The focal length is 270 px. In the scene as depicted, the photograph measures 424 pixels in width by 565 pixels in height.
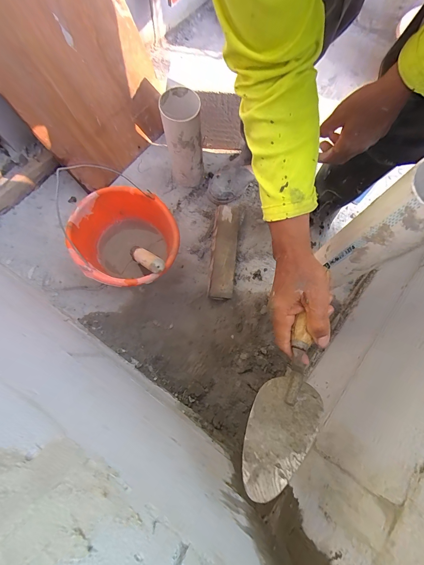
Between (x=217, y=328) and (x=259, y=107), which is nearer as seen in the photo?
(x=259, y=107)

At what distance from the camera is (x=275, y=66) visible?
0.28 m

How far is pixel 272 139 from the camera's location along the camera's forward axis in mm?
310

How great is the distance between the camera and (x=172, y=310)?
28.16 inches

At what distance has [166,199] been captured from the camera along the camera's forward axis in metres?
0.81

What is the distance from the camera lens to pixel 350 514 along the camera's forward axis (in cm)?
27.8

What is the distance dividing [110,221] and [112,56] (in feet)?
1.28

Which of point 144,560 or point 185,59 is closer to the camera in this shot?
point 144,560

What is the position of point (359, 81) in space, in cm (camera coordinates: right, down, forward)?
(57.7, -78.4, 106.5)

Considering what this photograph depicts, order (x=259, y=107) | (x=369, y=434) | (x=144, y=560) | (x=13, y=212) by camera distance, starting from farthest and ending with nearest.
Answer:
(x=13, y=212)
(x=369, y=434)
(x=259, y=107)
(x=144, y=560)

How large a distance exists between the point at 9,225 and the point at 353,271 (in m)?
0.89

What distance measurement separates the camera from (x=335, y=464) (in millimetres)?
348

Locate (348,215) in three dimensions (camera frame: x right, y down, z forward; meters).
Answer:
(0.416, -0.205, 0.833)

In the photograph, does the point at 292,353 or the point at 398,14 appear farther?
the point at 398,14

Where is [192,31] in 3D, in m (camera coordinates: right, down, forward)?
(-0.069, -0.895, 0.971)

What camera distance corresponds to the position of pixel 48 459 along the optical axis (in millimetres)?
199

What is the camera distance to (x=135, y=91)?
742mm

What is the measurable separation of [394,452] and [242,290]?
500 millimetres

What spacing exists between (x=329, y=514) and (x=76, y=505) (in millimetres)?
275

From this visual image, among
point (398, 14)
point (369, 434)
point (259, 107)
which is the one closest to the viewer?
point (259, 107)

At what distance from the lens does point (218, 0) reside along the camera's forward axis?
25.3 centimetres

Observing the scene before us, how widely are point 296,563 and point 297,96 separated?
50.7 cm

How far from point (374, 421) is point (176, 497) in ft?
1.27
